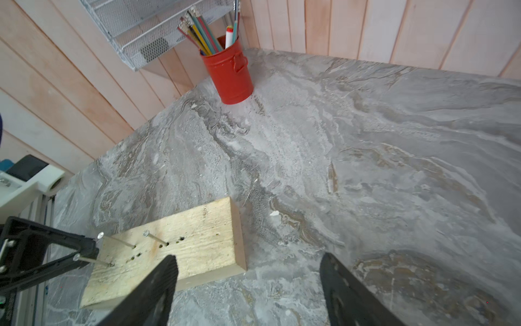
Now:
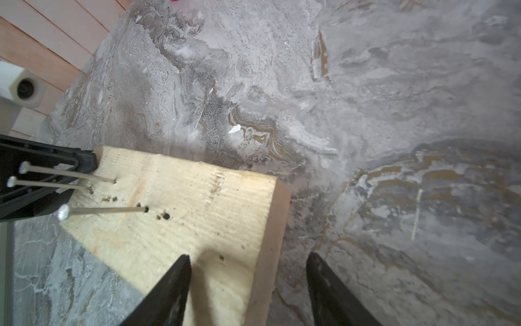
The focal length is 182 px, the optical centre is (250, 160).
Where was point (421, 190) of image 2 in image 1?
[393, 278]
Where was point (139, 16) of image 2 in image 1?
[194, 105]
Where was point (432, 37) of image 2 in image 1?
[395, 186]
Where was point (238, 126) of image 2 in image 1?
[277, 212]
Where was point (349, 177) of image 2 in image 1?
[352, 263]
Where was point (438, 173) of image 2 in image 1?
[401, 269]
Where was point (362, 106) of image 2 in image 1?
[358, 218]
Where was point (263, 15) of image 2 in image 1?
[294, 138]
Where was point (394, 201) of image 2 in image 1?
[379, 283]
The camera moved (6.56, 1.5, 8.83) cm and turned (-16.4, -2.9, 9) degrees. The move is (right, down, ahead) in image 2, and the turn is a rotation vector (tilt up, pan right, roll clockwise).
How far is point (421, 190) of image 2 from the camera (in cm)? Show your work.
Same point in image 1: (393, 278)
Lens distortion: small, but non-square pixels can throw off triangulation
Depth: about 9.9 cm
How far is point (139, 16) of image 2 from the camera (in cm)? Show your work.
Same point in image 1: (194, 105)
Lens distortion: small, but non-square pixels can throw off triangulation
Depth: about 37.6 cm
